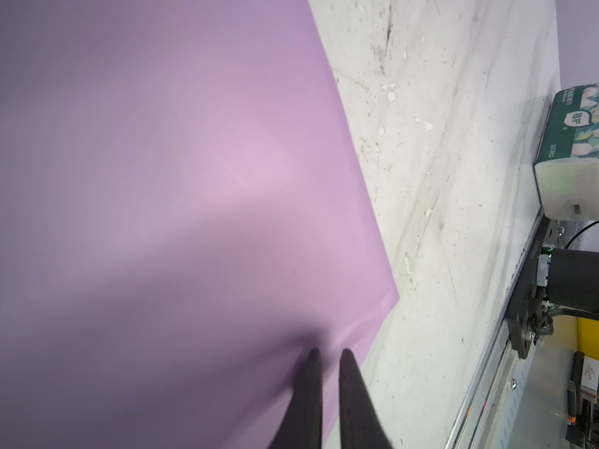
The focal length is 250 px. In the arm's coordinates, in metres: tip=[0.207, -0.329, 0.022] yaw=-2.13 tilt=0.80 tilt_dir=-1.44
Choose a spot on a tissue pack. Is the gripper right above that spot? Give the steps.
Tissue pack: pixel (581, 151)
Spot straight below the gripper: (318, 357)
Gap right in the picture ≈ 0.318 m
Gap up in the picture ≈ 0.123 m
Picture right, in the arm's axes = (cos(yaw), sin(yaw)) = (cos(-2.13), sin(-2.13)) = (-0.531, -0.848)
Picture up, in the arm's axes = (-sin(yaw), cos(yaw)) = (0.848, -0.531)
Move = gap right × picture right + gap up × picture up = 0.318 × (-0.531, -0.848) + 0.123 × (0.848, -0.531) = (-0.065, -0.335) m
New position = tip + move = (0.207, -0.329) + (-0.065, -0.335) = (0.142, -0.664) m
Distance to move = √((-0.065)² + (-0.335)²) = 0.341 m
Lined up (within 0.02 m)? 0.341 ≥ 0.02, so no
